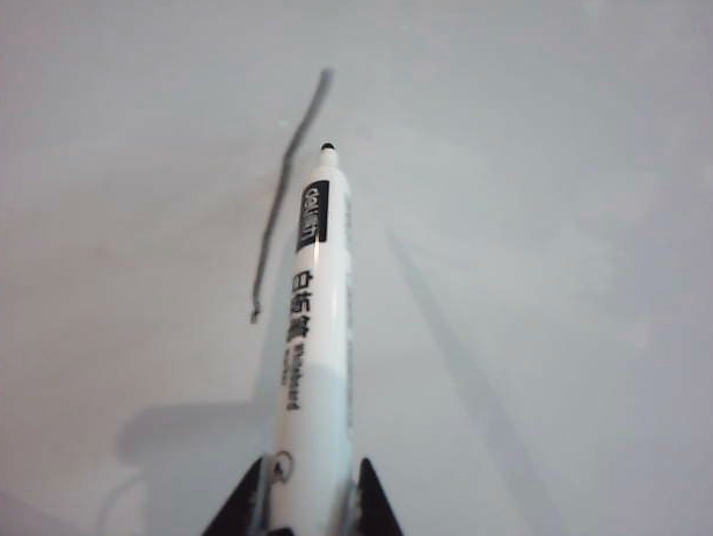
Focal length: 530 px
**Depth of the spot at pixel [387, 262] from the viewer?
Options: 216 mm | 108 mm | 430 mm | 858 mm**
216 mm

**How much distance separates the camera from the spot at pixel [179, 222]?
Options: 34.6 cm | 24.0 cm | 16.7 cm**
24.0 cm

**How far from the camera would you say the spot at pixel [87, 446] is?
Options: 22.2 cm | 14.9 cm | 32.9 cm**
32.9 cm

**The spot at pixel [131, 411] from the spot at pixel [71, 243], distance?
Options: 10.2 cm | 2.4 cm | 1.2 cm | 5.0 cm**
10.2 cm

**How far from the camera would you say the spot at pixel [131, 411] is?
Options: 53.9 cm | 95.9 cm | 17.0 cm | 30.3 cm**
30.3 cm

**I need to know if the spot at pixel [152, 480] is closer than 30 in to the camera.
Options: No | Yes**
Yes

